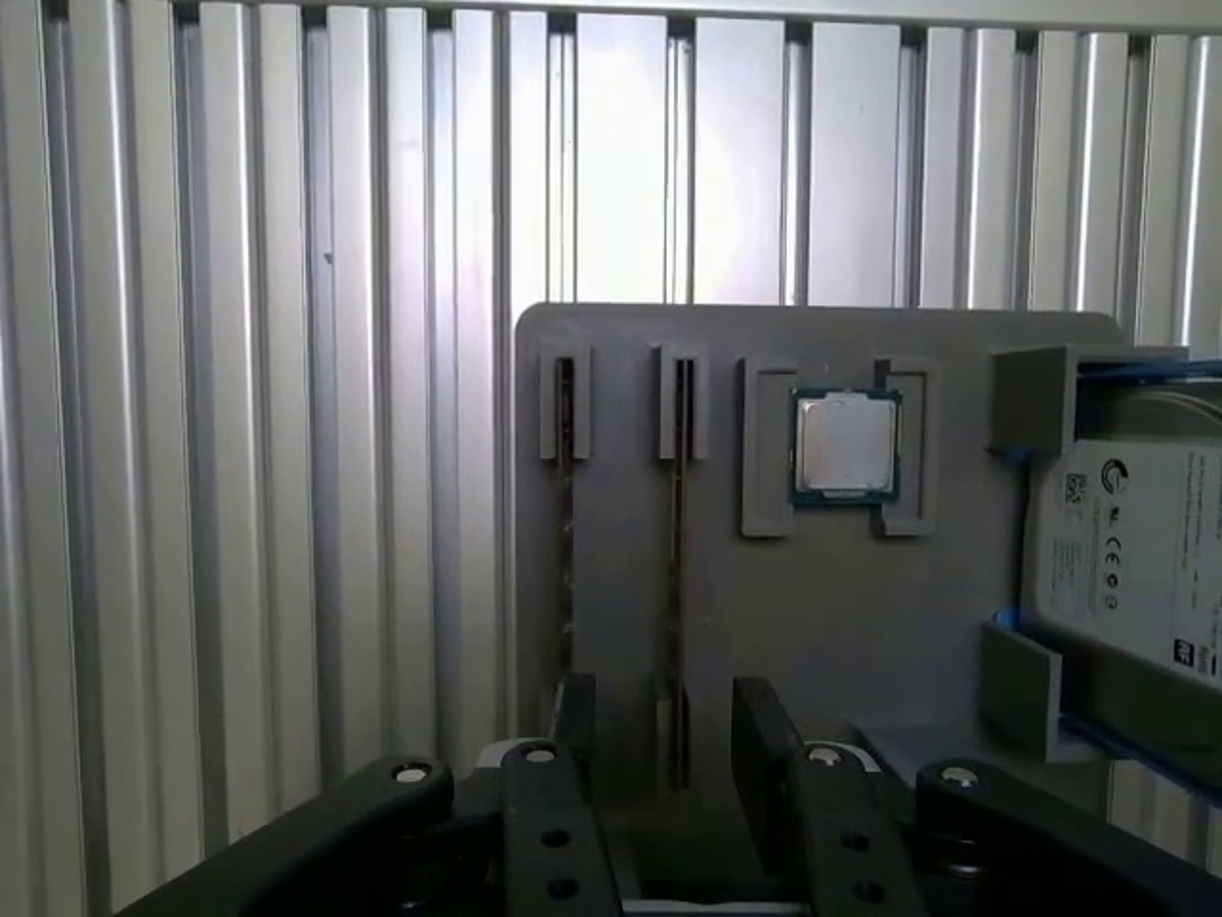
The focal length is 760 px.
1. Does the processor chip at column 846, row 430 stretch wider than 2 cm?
yes
